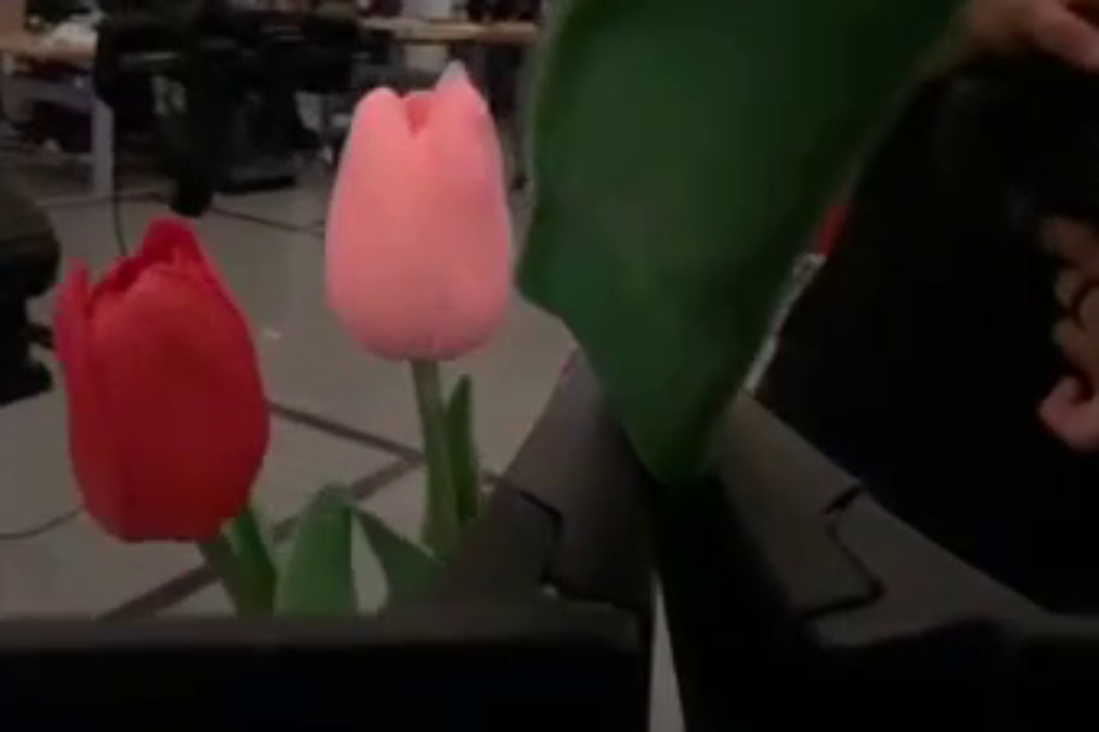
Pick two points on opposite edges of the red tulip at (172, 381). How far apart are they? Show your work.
Physical size ≈ 2.9 cm
Endpoints: (67, 406), (257, 361)
Apparent size = √((257 − 67)² + (406 − 361)²) = 195 px
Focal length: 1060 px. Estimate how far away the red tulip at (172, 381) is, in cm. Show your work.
Distance = focal length × physical size / apparent size = 1060 × 2.9 / 195 = 15.8 cm
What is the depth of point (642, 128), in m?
0.08
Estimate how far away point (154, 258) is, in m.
0.17
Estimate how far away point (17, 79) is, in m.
5.31
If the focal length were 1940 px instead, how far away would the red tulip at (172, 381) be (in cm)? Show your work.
Distance = focal length × physical size / apparent size = 1940 × 2.9 / 195 = 28.9 cm
